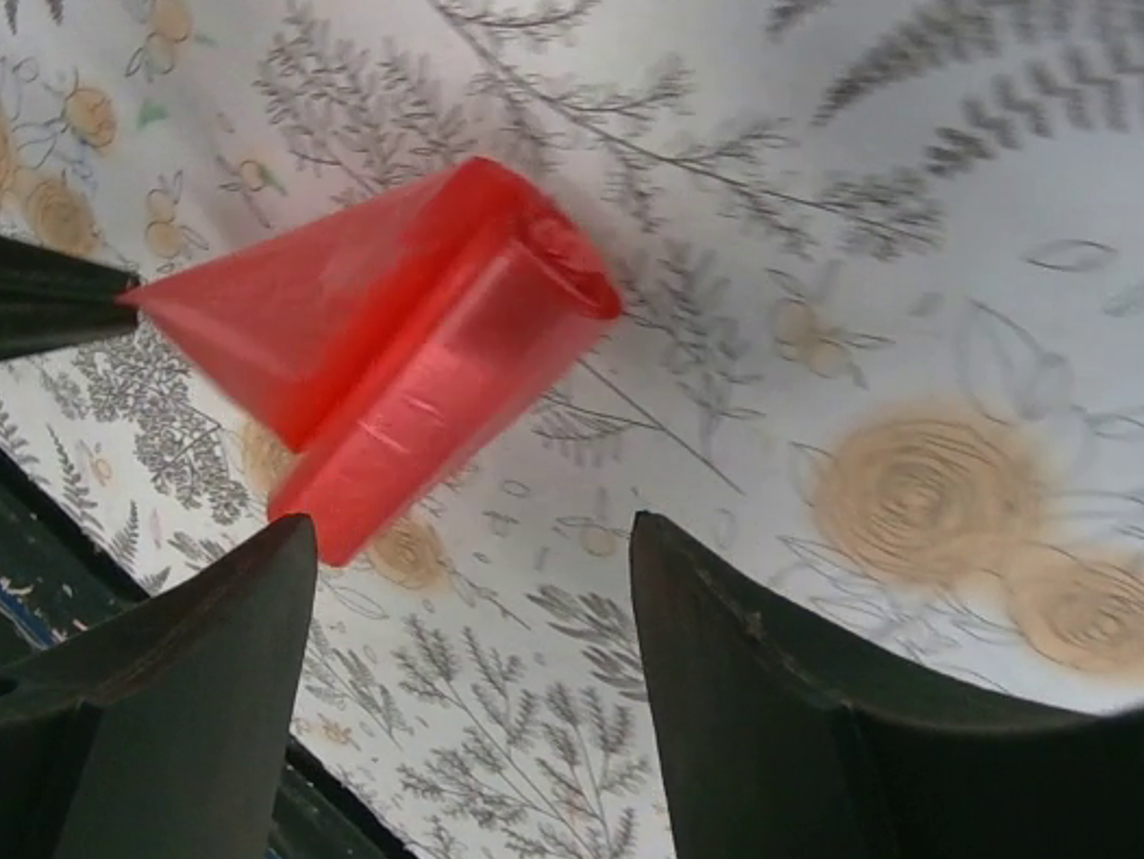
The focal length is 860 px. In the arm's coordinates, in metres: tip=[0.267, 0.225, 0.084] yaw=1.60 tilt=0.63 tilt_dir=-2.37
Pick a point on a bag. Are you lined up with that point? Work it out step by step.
Bag: pixel (381, 344)
Where the gripper would land if it went straight down: (602, 394)
Gap right in the image ≈ -0.041 m
Gap up in the image ≈ 0.017 m
Image right, in the arm's axes = (cos(yaw), sin(yaw)) = (cos(1.60), sin(1.60)) = (-0.029, 1.000)
Image up, in the arm's axes = (-sin(yaw), cos(yaw)) = (-1.000, -0.029)
Move = gap right × image right + gap up × image up = -0.041 × (-0.029, 1.000) + 0.017 × (-1.000, -0.029) = (-0.016, -0.041) m
Target = tip + move = (0.267, 0.225) + (-0.016, -0.041) = (0.251, 0.184) m
Length of the move = √((-0.016)² + (-0.041)²) = 0.044 m
Lined up (within 0.02 m)? 0.044 ≥ 0.02, so no
